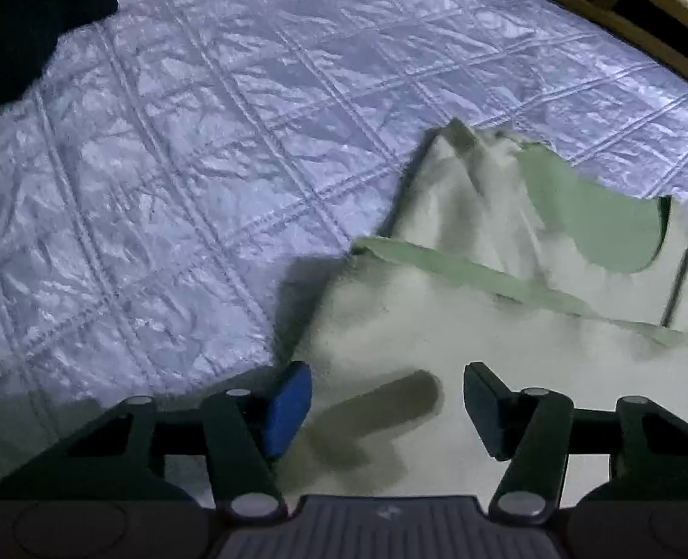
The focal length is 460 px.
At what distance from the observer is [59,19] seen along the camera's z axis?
196 mm

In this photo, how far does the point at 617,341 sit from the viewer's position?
19.3 cm

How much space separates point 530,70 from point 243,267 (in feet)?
0.84

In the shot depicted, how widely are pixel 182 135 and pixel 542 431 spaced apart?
0.678 ft

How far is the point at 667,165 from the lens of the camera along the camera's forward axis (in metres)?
0.29

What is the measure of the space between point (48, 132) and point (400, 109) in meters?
0.20

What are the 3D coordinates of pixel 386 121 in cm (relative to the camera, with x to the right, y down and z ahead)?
(2.3, -8.8, 24.1)

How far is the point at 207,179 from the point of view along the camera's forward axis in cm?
20.5

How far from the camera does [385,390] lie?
0.559ft

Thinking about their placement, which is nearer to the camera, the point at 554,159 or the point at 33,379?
the point at 33,379

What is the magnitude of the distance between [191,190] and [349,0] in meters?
0.19

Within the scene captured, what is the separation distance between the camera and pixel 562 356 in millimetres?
187

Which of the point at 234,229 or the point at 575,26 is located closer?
the point at 234,229

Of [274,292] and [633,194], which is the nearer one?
[274,292]

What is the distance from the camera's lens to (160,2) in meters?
0.25

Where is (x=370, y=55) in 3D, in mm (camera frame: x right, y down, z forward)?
(14, -142, 261)

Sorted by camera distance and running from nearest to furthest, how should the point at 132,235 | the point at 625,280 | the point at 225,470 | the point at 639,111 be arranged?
1. the point at 225,470
2. the point at 132,235
3. the point at 625,280
4. the point at 639,111

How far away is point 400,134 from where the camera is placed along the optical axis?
23.9 cm

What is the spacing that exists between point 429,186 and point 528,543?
0.19m

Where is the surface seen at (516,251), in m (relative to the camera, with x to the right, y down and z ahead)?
(0.086, -0.014, 0.214)

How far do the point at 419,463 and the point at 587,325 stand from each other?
104mm

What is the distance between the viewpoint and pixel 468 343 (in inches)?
7.18

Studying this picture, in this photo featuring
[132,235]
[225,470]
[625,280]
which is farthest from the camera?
[625,280]
